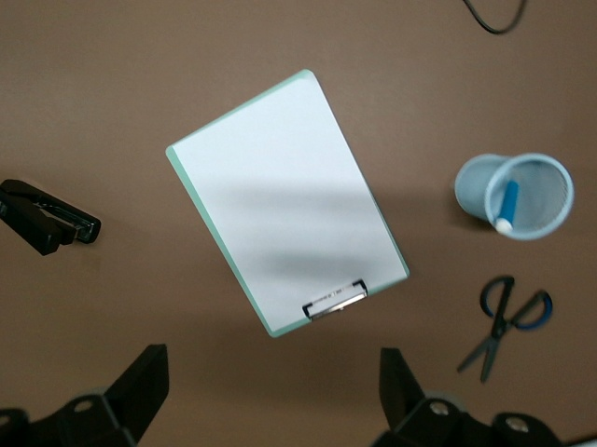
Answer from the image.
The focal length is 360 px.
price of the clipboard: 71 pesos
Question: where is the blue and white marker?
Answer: it's inside the light blue mesh cup.

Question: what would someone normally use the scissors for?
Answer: they're normally used for cutting things like paper.

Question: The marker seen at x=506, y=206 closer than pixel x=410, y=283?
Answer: Yes

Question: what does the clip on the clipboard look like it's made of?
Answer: the clip looks like it's made of shiny metal.

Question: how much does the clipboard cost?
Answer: 71 pesos

